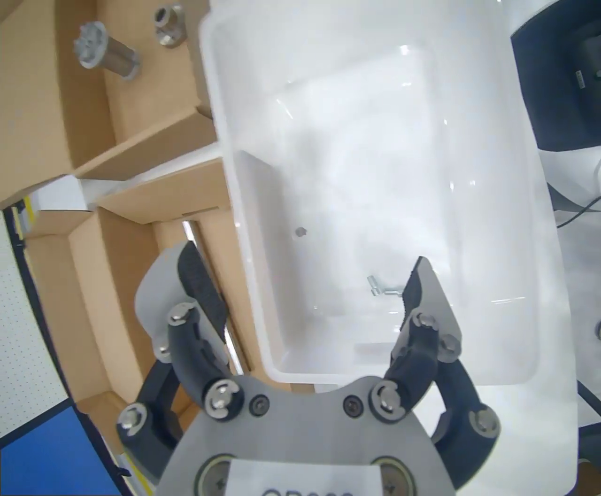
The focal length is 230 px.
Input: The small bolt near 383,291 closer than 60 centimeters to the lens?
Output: yes
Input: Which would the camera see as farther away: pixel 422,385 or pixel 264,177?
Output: pixel 264,177
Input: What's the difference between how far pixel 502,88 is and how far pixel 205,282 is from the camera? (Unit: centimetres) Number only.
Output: 8.1
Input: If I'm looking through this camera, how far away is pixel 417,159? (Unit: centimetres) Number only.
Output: 22.0
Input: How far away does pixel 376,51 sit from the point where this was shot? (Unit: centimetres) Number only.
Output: 21.5
